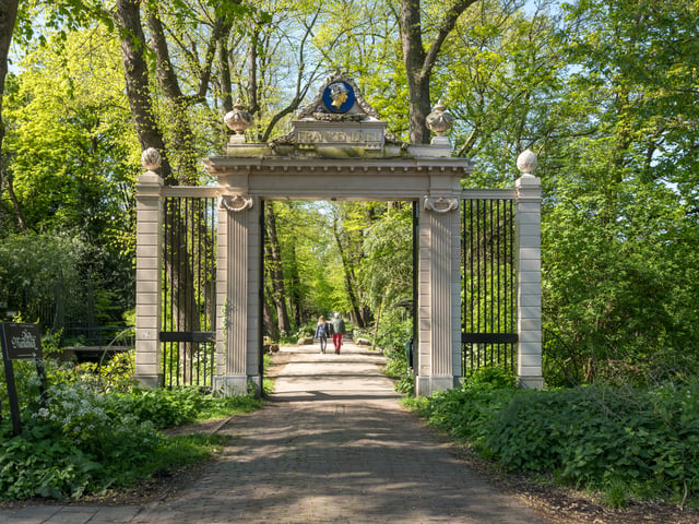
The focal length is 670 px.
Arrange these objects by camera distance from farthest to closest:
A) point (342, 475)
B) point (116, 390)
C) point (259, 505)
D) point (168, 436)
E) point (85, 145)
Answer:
point (85, 145) → point (116, 390) → point (168, 436) → point (342, 475) → point (259, 505)

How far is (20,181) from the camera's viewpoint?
2938cm

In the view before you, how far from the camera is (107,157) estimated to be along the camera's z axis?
32.3m

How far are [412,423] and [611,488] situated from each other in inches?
186

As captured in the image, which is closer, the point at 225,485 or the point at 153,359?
the point at 225,485

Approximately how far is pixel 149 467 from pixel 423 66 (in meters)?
13.0

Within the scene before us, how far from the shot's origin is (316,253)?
44615 mm

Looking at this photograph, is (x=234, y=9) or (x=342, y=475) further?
(x=234, y=9)

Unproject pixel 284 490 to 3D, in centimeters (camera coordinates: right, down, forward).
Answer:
(-65, 230, 670)

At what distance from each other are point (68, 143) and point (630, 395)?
92.5ft

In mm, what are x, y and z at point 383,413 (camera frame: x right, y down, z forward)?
(610, 2692, 11894)

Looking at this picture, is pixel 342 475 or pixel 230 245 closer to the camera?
pixel 342 475

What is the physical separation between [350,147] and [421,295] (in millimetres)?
3160

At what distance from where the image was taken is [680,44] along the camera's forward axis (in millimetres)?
11842

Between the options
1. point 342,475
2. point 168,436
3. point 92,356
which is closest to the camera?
point 342,475

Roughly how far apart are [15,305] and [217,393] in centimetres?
1551

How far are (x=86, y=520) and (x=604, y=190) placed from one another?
14.5m

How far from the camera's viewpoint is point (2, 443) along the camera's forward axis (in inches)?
261

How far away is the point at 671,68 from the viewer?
13942 millimetres

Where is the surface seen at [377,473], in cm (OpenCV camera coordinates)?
(31, 237, 749)

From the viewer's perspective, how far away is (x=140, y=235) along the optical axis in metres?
12.6

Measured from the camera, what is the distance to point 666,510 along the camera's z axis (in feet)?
20.3

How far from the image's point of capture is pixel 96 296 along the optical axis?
27.3m
